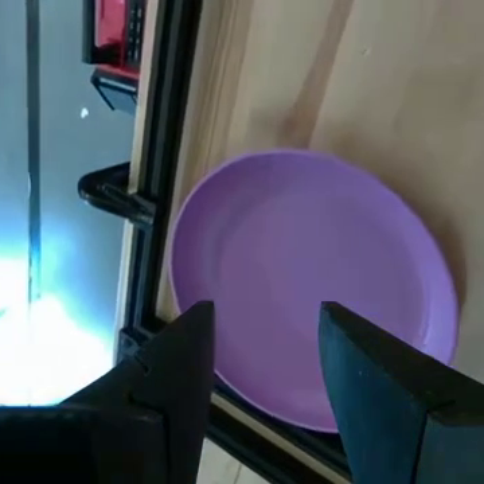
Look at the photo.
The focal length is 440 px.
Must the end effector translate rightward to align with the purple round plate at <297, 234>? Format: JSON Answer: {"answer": true}
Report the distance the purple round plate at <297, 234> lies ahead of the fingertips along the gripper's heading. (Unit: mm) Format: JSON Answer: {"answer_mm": 180}
